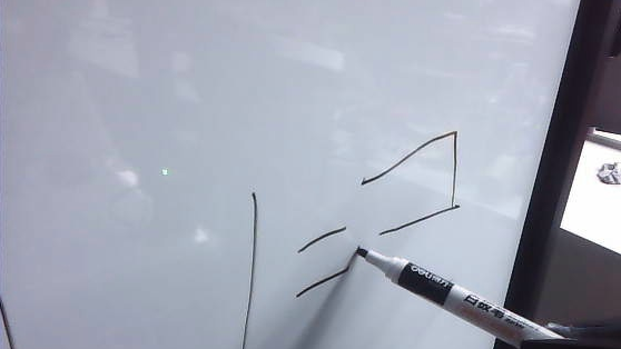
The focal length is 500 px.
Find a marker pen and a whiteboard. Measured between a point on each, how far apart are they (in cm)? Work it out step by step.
Marker pen: at (506, 326), depth ≈ 25.4 cm
Whiteboard: at (180, 98), depth ≈ 19.1 cm
Offset in the image plane ≈ 17.1 cm
Depth offset = 25.4 - 19.1 = 6.3 cm
Distance = sqrt(offset in the image plane^2 + depth offset^2) = sqrt(17.1^2 + 6.3^2) = 18.2 cm
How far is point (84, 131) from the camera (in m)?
0.172
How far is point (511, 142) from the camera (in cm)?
37.0
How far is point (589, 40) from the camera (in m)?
0.370
